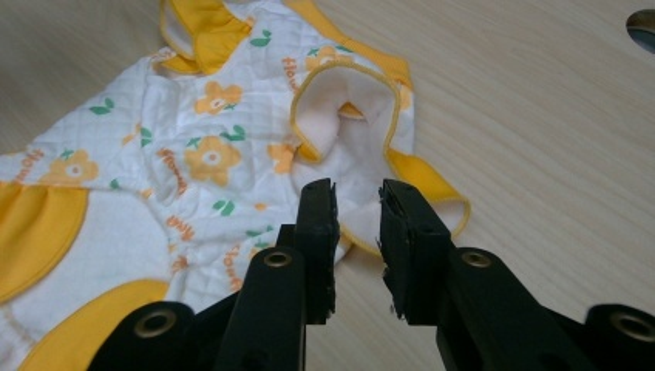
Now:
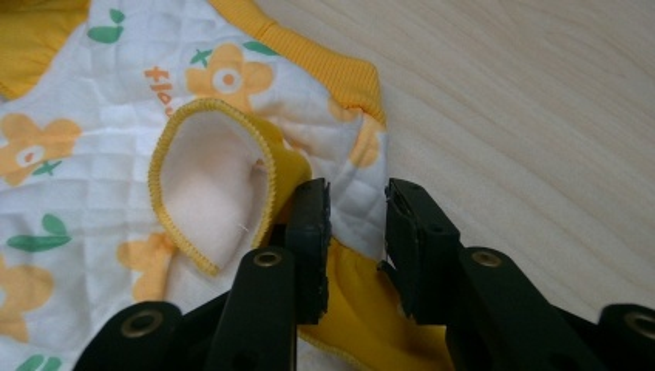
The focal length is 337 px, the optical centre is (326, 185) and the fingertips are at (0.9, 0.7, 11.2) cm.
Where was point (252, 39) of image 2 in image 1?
[339, 44]
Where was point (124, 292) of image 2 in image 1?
[270, 169]
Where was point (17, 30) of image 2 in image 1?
[211, 41]
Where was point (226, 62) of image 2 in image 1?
[327, 54]
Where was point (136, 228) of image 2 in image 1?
[275, 137]
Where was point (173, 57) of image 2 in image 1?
[297, 53]
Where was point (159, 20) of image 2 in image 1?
[289, 35]
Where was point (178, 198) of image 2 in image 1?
[301, 120]
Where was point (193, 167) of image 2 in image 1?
[308, 106]
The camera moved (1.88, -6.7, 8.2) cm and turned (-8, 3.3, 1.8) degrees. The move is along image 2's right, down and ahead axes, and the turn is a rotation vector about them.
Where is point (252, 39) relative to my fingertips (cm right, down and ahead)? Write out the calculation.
In image 1: (339, 44)
Lens distortion: small
Without the rotation = (339, 44) rotated by (8, -3.3, -1.8) degrees = (314, -15)
Shift in x = 314 − 252 = 62 px
Pixels from centre = 314 − 326 = -12 px
Depth = (focal length × move right − pixels from centre × move ahead) ÷ shift = (337 × 1.88 − (-12) × 8.2) ÷ 62 = (633.56 − (-98.4)) ÷ 62 = 731.96 ÷ 62 = 11.8 cm
Right of the camera = (x − centre x) × depth ÷ focal length = (252 − 326) × 11.8 ÷ 337 = -2.6 cm
Down from the camera = (y − centre y) × depth ÷ focal length = (39 − 185) × 11.8 ÷ 337 = -5.1 cm
From the fingertips = (right, down, depth) − fingertips = (-2.6, -5.1, 11.8) − (0.9, 0.7, 11.2) = (-3.5, -5.8, 0.6) cm
If I closed now, would that point be between the fingertips? no
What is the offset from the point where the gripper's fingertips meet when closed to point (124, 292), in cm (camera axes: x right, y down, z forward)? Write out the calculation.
In image 1: (270, 169)
Lens distortion: small
Without the rotation = (270, 169) rotated by (8, -3.3, -1.8) degrees = (247, 123)
Shift in y = 123 − 292 = -169 px
Pixels from centre = 123 − 185 = -62 px
Depth = (focal length × move down − pixels from centre × move ahead) ÷ shift = (337 × (-6.7) − (-62) × 8.2) ÷ (-169) = (-2257.9 − (-508.4)) ÷ (-169) = -1749.5 ÷ (-169) = 10.4 cm
Right of the camera = (x − centre x) × depth ÷ focal length = (124 − 326) × 10.4 ÷ 337 = -6.2 cm
Down from the camera = (y − centre y) × depth ÷ focal length = (292 − 185) × 10.4 ÷ 337 = 3.3 cm
From the fingertips = (right, down, depth) − fingertips = (-6.2, 3.3, 10.4) − (0.9, 0.7, 11.2) = (-7.1, 2.6, -0.8) cm
If I closed now, would that point be between the fingertips? no
